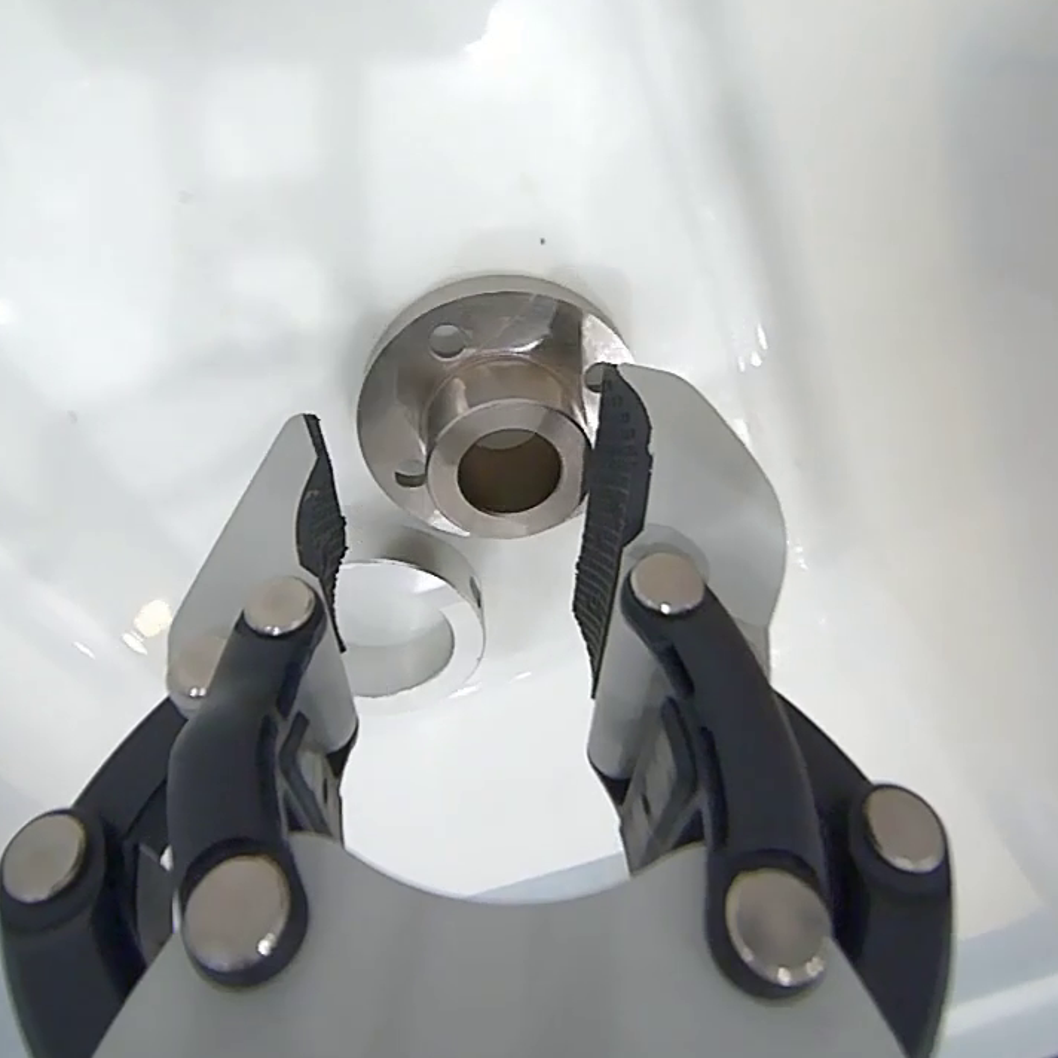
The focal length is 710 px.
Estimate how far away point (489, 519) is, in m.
0.132
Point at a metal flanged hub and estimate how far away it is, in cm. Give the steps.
Position in the image: (476, 416)
Edge pixels: (446, 531), (522, 279)
Span in the image = √((522 - 446)² + (531 - 279)²) = 263 px
Physical span ≈ 4.8 cm
Distance from the camera = focal length · physical span / span in the image = 710 · 4.8 / 263 = 13.0 cm
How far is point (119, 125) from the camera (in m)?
0.114
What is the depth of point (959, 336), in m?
0.144
